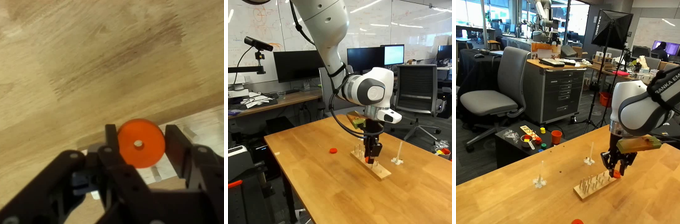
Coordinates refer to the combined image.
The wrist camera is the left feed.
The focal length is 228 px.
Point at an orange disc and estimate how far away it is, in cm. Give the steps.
Position in the image: (148, 133)
Opposite edges: (139, 118), (144, 168)
Size in the image = √((144 - 139)² + (168 - 118)²) = 50 px
Physical size ≈ 3.6 cm
Distance from the camera = focal length × physical size / size in the image = 228 × 3.6 / 50 = 16.4 cm
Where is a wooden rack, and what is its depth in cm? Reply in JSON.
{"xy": [210, 124], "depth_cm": 22.1}
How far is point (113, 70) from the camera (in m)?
0.221
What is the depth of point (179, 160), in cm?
14.0
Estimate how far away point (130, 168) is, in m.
0.100
